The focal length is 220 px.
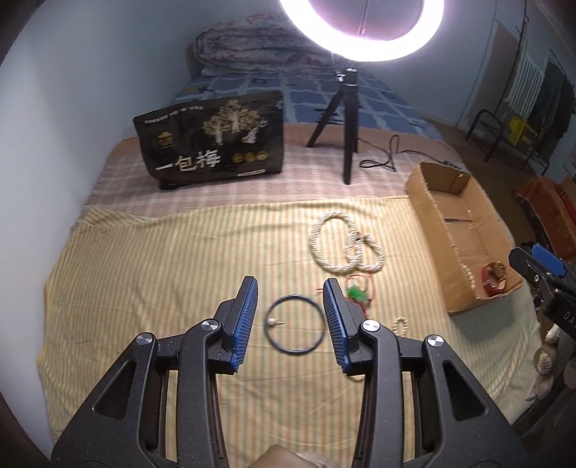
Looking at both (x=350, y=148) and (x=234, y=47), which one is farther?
(x=234, y=47)

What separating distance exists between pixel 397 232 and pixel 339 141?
25.6 cm

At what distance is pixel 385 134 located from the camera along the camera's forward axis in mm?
513

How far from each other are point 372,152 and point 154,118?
1.410 feet

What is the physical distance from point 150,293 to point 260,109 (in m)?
0.298

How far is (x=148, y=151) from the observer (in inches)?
11.33

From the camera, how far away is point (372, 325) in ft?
0.243

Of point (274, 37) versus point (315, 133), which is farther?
point (274, 37)

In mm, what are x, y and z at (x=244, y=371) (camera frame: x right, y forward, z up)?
(-48, 199, -156)

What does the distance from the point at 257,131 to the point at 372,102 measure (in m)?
0.634

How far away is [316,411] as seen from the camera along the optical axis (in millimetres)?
175

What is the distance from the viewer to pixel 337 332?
0.261ft

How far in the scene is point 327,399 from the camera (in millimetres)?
183

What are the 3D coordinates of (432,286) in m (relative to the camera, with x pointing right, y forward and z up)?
(0.208, 0.264, -0.086)

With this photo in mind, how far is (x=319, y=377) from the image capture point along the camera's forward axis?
0.652ft

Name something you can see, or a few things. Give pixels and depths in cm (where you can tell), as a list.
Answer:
- small pearl (271,322): 23.4 cm
- folded quilt (252,46): 74.7 cm
- black printed bag (212,140): 31.3 cm
- black tripod (350,120): 33.1 cm
- thick white bead necklace (342,248)

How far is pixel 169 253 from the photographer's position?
27.5 centimetres
